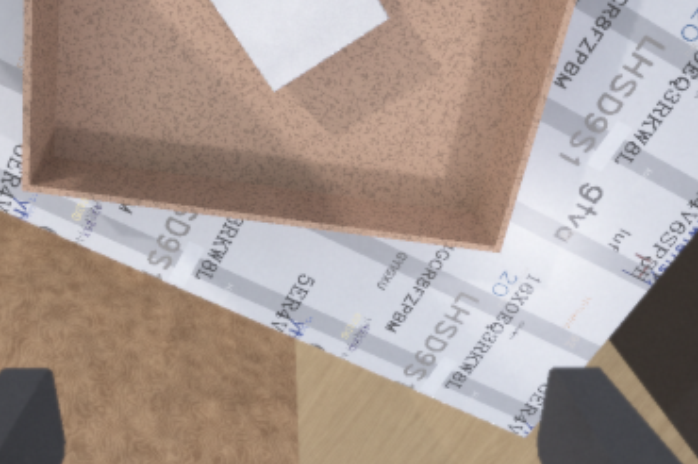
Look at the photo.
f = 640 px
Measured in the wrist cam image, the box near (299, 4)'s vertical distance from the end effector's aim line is 1.8 centimeters up.
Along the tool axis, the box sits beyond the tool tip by 22.9 centimeters.
